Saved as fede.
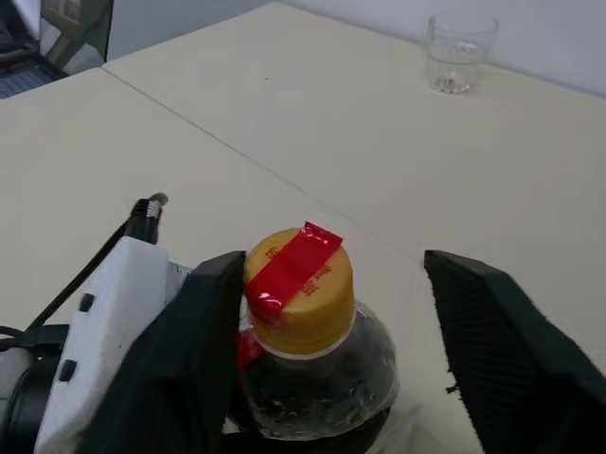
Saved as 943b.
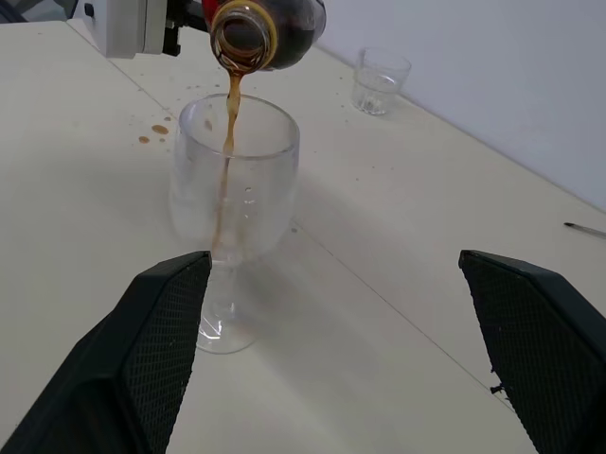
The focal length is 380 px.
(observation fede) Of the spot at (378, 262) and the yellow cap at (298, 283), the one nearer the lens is the yellow cap at (298, 283).
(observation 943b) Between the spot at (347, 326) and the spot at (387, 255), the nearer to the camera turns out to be the spot at (347, 326).
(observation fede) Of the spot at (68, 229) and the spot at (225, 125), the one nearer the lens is the spot at (68, 229).
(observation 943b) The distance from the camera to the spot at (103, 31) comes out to 182 mm.
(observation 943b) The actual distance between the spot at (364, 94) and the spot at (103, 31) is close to 456 mm.
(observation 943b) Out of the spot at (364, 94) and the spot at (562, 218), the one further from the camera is the spot at (364, 94).
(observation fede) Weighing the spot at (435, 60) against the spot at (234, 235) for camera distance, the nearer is the spot at (234, 235).
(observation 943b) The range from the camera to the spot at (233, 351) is 286 mm.
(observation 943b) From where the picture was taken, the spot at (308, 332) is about 311 mm away.
